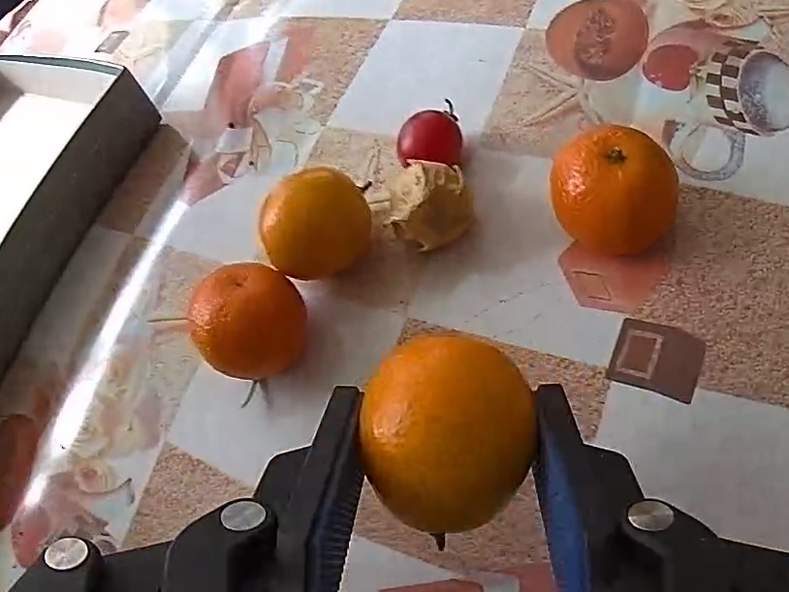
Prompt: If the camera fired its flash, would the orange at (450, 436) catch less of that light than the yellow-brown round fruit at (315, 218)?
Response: no

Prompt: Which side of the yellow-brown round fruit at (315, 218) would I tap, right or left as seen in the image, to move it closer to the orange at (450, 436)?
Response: left

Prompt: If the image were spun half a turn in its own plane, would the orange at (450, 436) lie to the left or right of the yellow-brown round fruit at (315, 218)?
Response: left

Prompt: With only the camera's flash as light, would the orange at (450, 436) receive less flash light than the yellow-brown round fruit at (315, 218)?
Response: no

